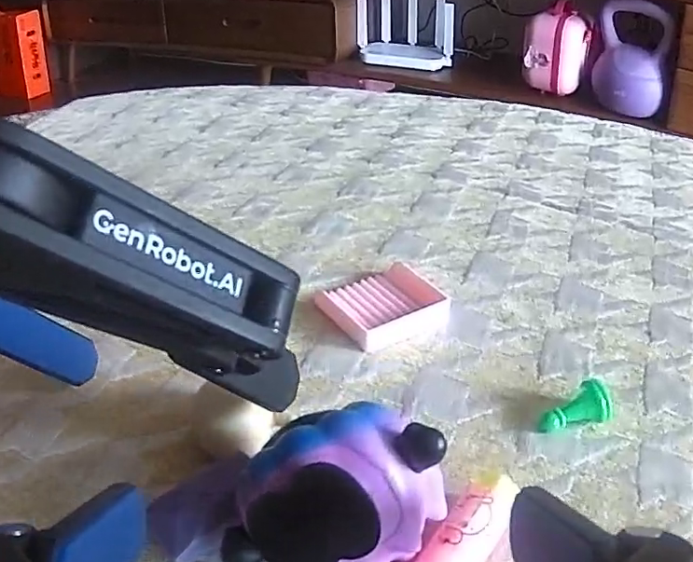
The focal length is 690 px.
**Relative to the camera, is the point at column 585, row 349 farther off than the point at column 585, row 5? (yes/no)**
No.

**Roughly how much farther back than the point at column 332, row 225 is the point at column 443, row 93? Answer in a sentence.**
My estimate is 149.9 cm.

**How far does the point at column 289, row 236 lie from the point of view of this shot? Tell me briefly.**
34.8 cm.

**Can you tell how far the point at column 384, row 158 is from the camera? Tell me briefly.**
Maybe 42.6 cm.

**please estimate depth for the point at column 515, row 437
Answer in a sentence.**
It's roughly 23.0 cm from the lens.

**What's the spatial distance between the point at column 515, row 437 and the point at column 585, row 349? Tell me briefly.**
~6.2 cm

